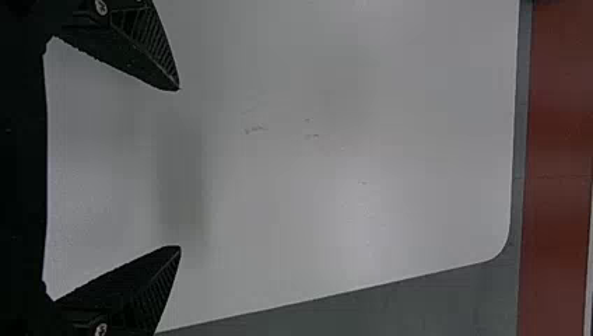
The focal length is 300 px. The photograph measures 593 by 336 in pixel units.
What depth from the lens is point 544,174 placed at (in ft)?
6.128

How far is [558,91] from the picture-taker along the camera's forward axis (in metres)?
1.897

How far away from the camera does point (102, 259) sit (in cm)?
18.8

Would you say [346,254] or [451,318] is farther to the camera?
[451,318]

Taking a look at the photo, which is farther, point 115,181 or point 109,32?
point 115,181

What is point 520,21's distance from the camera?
5.558 ft

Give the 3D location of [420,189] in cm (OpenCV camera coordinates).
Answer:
(11.8, 2.3, 30.1)

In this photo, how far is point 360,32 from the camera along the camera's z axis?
26.0 centimetres

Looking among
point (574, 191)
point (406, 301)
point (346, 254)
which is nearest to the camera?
point (346, 254)

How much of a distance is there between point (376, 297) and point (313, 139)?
128.2cm

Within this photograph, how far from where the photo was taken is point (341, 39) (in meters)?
0.253

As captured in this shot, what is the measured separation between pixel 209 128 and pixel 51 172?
9.4cm

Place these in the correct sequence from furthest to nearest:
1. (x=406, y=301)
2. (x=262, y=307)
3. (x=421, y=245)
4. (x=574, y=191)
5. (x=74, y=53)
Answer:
(x=574, y=191) → (x=406, y=301) → (x=421, y=245) → (x=262, y=307) → (x=74, y=53)

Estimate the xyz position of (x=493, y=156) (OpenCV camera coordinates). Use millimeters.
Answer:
(221, -12, 348)

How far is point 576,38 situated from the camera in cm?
195.2

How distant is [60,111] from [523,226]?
7.263 feet

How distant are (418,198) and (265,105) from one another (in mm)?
179

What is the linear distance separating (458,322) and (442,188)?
5.344 feet

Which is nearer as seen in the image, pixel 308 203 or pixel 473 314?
pixel 308 203

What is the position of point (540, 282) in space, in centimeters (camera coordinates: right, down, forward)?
(149.7, 72.1, 188.1)

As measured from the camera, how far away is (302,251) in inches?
9.77

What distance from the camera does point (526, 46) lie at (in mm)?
1729

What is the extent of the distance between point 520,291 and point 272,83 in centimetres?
221.3
